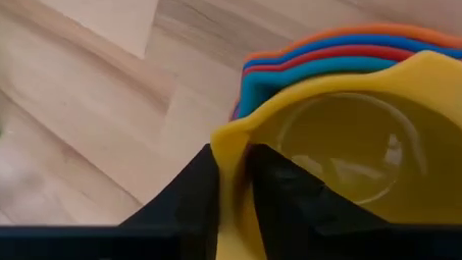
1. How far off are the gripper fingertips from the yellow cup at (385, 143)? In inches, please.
2.1
